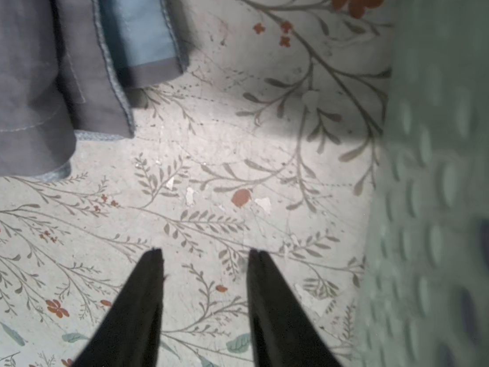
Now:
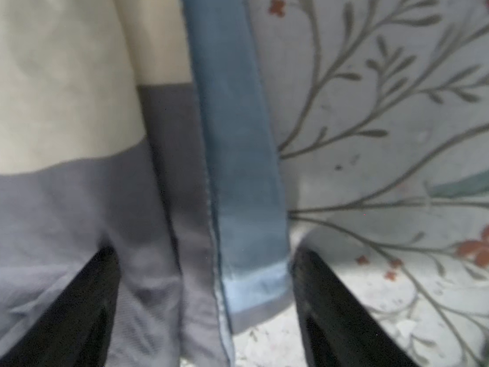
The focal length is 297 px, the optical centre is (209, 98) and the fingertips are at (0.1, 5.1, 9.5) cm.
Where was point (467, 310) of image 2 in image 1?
[356, 72]
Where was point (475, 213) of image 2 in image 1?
out of view
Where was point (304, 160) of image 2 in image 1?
out of view
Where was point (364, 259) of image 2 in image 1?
[260, 26]
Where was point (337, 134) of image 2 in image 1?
out of view
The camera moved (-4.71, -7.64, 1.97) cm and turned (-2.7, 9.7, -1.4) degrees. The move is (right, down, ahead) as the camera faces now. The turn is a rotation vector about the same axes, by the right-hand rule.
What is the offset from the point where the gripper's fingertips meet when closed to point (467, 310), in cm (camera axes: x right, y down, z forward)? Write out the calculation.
Match in image 1: (356, 72)
Lens distortion: small
Without the rotation = (356, 72) rotated by (2.7, -9.7, 1.4) degrees = (299, 63)
Disparity in y = 63 - 310 = -247 px
Pixels from centre = 63 - 98 = -35 px
Depth = (focal length · move down - pixels from centre · move ahead) / disparity = (297 · (-7.64) - (-35) · 1.97) / (-247) = (-2269.08 - (-68.95)) / (-247) = -2200.13 / (-247) = 8.9 cm
Right of the camera ≈ 7.8 cm
Down from the camera ≈ 6.0 cm
From the fingertips = (right, down, depth) - fingertips = (7.8, 6.0, 8.9) - (0.1, 5.1, 9.5) = (7.7, 0.9, -0.6) cm
Would closing now pinch that exact spot? no
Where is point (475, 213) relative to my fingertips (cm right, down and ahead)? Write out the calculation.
Match in image 1: out of view, so can't triangulate
Estimated depth ≈ 8.2 cm
Right of the camera ≈ 7.3 cm
Down from the camera ≈ 3.0 cm
From the fingertips = (right, down, depth) - fingertips = (7.3, 3.0, 8.2) - (0.1, 5.1, 9.5) = (7.2, -2.1, -1.3) cm
Would closing now pinch that exact spot? no
